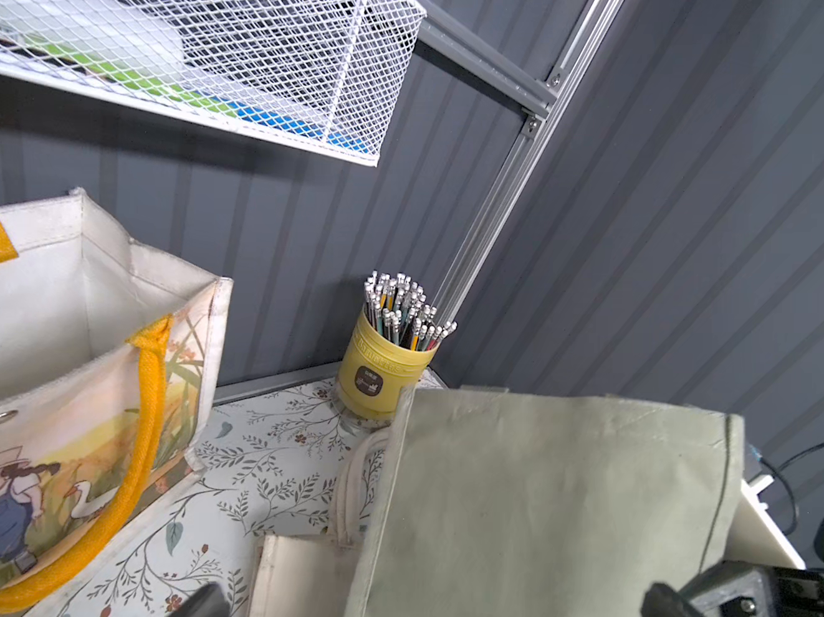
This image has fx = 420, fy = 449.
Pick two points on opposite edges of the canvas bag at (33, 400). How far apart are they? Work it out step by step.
Physical size ≈ 25.1 cm
Edges: (33, 202), (33, 602)
Apparent size = 602 - 202 = 400 px
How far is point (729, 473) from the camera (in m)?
0.230
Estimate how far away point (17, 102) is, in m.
0.273
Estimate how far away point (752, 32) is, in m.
0.484
